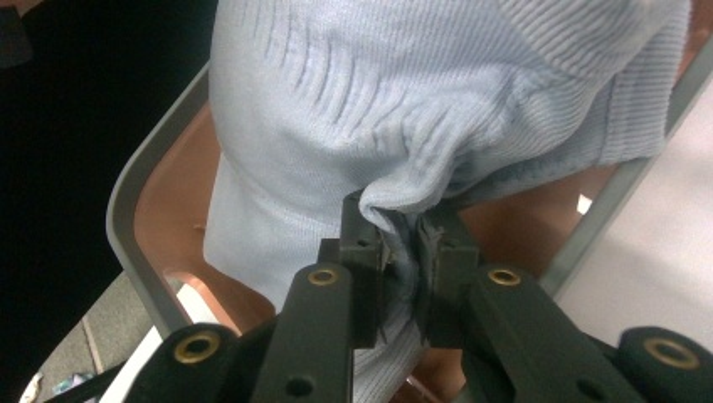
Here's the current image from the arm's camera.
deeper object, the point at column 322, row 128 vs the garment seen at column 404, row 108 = point at column 322, row 128
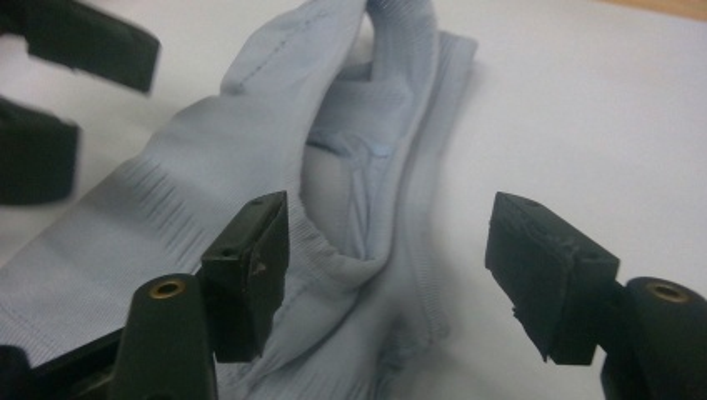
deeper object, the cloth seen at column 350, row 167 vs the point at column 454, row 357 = cloth seen at column 350, row 167
